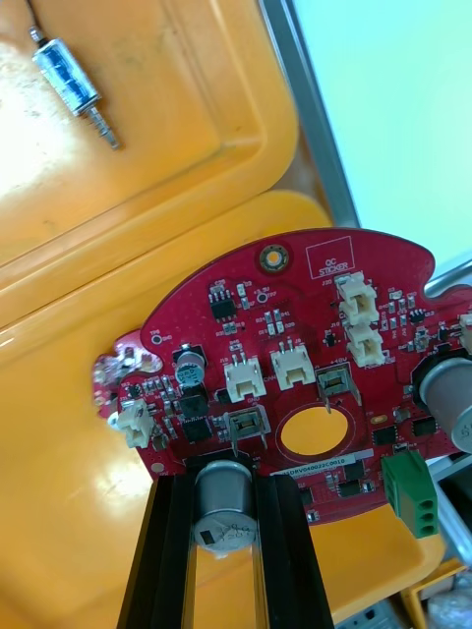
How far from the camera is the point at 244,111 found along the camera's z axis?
16.1 centimetres

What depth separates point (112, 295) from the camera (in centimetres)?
16.9

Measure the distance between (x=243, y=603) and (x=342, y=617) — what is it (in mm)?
80

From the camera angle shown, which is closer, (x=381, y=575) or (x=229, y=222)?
(x=229, y=222)

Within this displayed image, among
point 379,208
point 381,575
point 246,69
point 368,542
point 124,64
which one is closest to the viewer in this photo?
point 246,69

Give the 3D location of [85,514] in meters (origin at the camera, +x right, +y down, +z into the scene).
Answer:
(-0.106, 0.157, 0.287)

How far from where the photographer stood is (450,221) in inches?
10.20

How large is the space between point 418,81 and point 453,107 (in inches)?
1.18

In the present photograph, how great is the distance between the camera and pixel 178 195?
16.1 centimetres

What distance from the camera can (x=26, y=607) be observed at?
0.309m

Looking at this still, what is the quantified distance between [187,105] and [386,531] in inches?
13.45

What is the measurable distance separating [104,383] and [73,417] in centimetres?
4.0

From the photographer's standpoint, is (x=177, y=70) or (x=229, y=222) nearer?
(x=229, y=222)

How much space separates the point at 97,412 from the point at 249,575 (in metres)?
0.205

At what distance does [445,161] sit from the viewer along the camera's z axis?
0.244 meters

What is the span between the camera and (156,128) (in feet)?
0.686

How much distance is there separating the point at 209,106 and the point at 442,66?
0.140 m

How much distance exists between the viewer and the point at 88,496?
0.923 feet

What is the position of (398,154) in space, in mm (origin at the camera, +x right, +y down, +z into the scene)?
(106, -93, 237)

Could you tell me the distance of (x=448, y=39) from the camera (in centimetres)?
21.9

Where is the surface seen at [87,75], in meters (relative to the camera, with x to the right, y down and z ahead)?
(-0.071, -0.117, 0.195)

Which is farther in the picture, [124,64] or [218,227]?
[124,64]

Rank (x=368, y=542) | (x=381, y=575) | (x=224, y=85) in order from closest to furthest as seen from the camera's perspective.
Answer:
(x=224, y=85) < (x=381, y=575) < (x=368, y=542)
